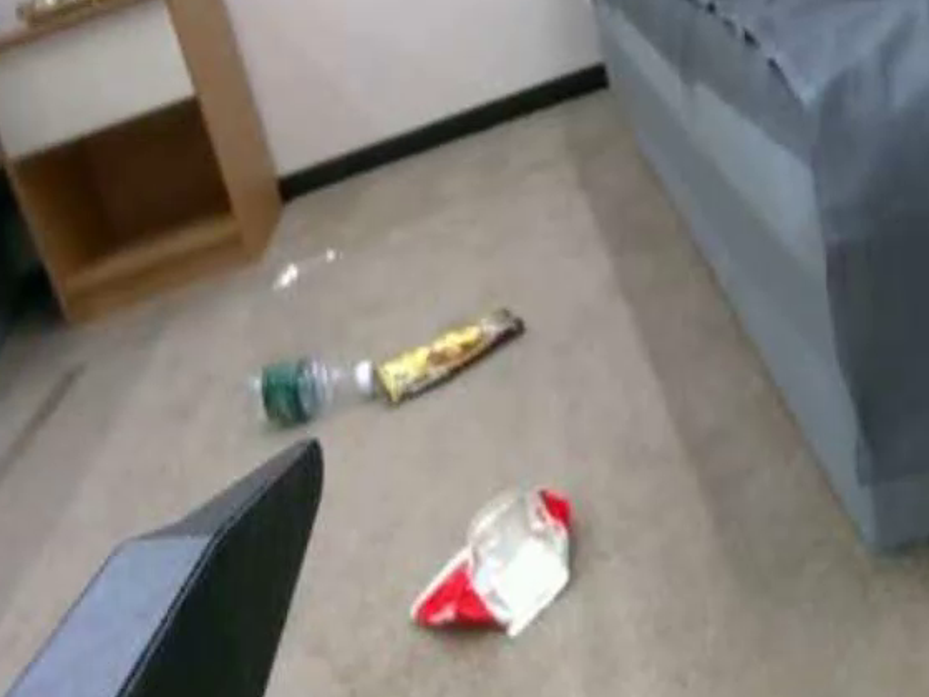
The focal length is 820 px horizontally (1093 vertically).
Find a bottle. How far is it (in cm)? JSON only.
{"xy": [296, 392], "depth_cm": 109.4}
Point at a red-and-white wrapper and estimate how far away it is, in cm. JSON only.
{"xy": [505, 575], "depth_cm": 73.7}
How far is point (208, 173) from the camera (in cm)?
186.2
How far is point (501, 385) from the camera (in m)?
1.061
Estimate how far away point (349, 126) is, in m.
1.967
